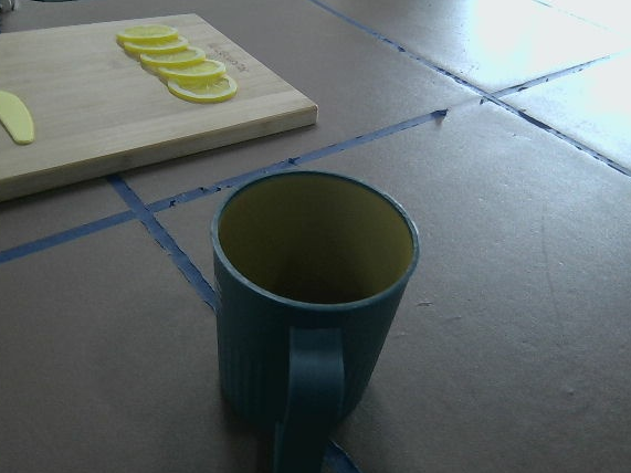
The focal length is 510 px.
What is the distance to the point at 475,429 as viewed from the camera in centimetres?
25.0

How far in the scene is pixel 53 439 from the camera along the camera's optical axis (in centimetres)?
22.1

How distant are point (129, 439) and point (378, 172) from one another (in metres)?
0.272

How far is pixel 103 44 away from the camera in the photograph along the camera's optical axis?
0.493 m

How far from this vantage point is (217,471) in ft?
0.718

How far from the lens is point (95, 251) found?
0.310m

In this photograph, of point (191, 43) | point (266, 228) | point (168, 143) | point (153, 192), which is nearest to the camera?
point (266, 228)

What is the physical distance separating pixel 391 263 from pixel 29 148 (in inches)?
10.67

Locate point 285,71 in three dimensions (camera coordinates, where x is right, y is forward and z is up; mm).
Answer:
(-31, 542, 173)

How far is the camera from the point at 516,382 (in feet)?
0.901

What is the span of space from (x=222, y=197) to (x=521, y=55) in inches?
19.77

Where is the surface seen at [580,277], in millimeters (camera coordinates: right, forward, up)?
(181, 349, -28)

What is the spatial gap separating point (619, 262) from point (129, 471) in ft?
1.127

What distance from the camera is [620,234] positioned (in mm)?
394

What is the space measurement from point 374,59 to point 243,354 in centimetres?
48.0

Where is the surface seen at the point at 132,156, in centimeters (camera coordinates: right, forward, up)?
(-13.1, 37.0, 5.7)

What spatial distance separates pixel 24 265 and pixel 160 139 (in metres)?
0.135

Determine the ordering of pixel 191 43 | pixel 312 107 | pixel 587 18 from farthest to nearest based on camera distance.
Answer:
pixel 587 18
pixel 191 43
pixel 312 107

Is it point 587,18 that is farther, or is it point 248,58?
point 587,18

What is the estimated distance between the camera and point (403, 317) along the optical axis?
301mm

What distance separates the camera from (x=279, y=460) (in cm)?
19.2

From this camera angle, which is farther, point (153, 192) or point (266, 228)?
point (153, 192)

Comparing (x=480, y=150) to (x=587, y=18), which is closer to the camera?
(x=480, y=150)
